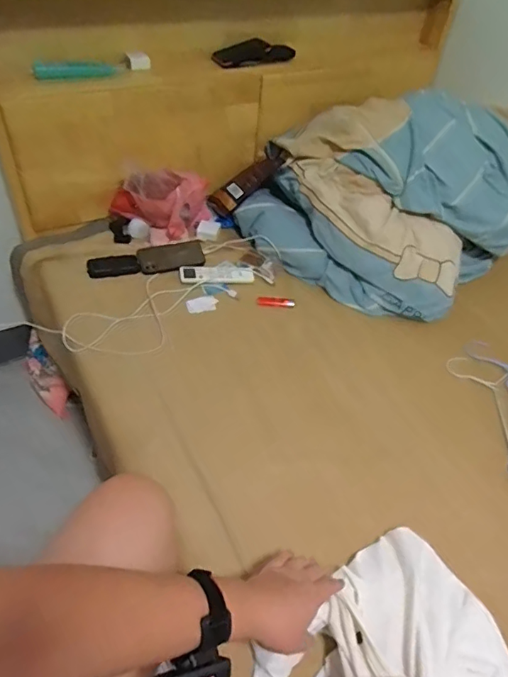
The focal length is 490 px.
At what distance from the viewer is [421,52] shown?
4.729ft

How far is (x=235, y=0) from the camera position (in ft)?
3.401

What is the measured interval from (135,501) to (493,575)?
1.719 ft

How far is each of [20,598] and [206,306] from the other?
721 mm

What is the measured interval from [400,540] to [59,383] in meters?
0.919

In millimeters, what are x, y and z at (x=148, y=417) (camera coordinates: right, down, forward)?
(-196, 147, 914)

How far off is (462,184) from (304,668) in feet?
3.069

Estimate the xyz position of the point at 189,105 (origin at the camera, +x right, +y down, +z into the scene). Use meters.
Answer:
(-0.146, -0.524, 1.103)

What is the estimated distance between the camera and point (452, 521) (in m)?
0.751

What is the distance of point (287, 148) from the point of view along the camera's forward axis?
113.8 centimetres

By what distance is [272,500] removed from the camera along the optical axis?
79.1 cm

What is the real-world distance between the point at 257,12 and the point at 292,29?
0.135 metres

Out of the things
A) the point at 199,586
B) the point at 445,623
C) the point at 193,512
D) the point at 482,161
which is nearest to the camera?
the point at 199,586

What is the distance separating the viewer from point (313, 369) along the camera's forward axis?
947 mm

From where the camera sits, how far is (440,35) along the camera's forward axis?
4.231 ft

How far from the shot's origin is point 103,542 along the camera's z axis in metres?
0.591

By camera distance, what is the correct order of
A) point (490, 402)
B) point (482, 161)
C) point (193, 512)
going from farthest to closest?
point (482, 161) > point (490, 402) > point (193, 512)

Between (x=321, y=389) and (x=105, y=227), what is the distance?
25.60 inches

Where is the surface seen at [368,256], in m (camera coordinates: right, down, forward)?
(0.247, -0.176, 1.051)

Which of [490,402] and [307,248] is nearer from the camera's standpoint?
[490,402]

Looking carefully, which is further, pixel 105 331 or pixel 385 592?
pixel 105 331

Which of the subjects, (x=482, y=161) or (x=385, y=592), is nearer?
(x=385, y=592)

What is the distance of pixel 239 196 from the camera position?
1156mm
